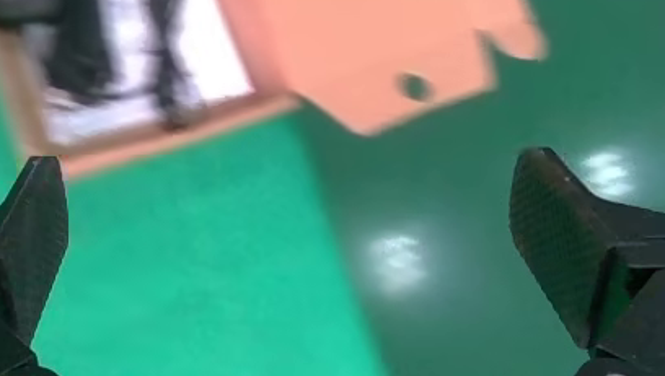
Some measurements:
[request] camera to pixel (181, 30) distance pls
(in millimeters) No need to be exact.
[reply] I'd estimate 487 millimeters.
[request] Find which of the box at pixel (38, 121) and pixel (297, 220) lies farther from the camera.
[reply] Pixel (297, 220) is further.
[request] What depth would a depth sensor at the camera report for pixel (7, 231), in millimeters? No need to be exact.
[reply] Its depth is about 113 millimeters.
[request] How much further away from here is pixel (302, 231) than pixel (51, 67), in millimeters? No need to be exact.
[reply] Looks like 68 millimeters.
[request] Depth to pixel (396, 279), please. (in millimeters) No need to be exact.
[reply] Estimated at 535 millimeters.
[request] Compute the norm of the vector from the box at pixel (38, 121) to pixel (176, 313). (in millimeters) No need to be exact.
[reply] The distance is about 150 millimeters.
